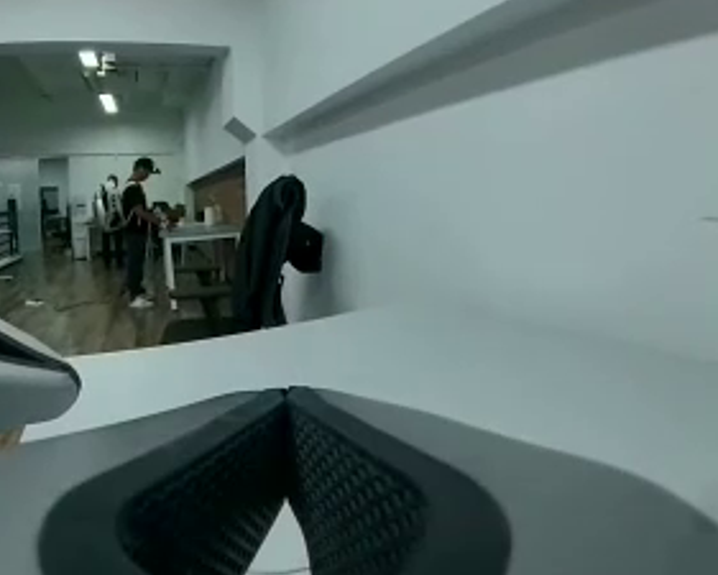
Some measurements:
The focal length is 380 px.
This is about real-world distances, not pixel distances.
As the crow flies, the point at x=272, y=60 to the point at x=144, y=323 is 2.37 m.
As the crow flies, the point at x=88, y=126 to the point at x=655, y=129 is 5.69 m.
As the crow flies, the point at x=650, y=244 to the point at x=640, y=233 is 0.03 m.
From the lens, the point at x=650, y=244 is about 0.73 m away.
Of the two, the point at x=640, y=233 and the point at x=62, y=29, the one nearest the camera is the point at x=640, y=233.
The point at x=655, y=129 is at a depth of 0.66 m.
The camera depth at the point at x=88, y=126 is 4.03 m.
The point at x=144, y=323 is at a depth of 2.98 m.
